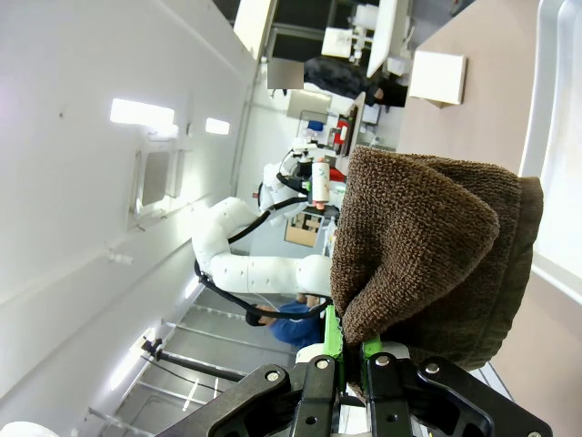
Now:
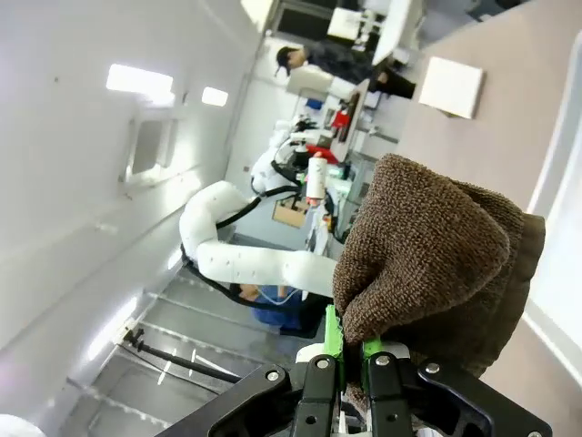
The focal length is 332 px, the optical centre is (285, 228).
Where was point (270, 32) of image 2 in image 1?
[265, 58]
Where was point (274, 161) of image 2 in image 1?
[279, 174]
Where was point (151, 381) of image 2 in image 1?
[175, 408]
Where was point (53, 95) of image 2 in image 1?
[59, 130]
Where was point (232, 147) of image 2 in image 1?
[239, 174]
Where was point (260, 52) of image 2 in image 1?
[258, 79]
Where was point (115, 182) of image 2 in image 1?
[126, 214]
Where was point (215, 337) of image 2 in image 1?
[236, 363]
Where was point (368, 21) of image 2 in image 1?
[360, 37]
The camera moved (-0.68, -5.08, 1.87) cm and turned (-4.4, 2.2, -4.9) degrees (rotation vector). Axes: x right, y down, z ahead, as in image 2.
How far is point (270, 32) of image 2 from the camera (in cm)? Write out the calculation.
Same point in image 1: (265, 58)
Lens distortion: too large to triangulate
Depth ~ 538.8 cm
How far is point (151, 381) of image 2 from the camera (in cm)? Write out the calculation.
Same point in image 1: (175, 408)
Lens distortion: too large to triangulate
Depth ~ 291.1 cm
